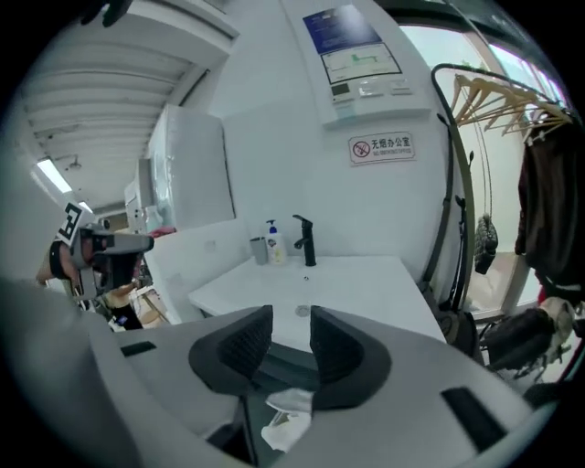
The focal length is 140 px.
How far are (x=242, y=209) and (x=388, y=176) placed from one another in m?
0.752

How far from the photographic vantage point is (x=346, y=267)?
0.492m

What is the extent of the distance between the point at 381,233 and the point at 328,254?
246 mm

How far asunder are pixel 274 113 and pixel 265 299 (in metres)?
0.818

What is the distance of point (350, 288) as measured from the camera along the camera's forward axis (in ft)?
1.215

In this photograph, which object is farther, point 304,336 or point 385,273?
point 385,273

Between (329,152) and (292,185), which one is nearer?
(329,152)

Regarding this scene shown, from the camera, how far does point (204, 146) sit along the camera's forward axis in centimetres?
61.3

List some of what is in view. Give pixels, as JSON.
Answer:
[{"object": "towel", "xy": [288, 413]}]

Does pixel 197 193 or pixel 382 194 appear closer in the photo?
pixel 382 194

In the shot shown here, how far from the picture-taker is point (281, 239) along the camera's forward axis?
0.574 m

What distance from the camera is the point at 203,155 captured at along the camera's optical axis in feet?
2.020

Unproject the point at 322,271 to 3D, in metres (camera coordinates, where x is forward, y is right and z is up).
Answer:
(0.502, 0.109, -0.129)

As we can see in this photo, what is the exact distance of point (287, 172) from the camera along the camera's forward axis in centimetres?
60.9

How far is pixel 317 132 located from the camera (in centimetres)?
50.2

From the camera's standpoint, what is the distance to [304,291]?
40.2cm

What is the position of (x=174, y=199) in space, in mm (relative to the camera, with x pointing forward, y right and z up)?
(509, -548, 171)

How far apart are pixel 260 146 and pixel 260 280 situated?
2.133 ft
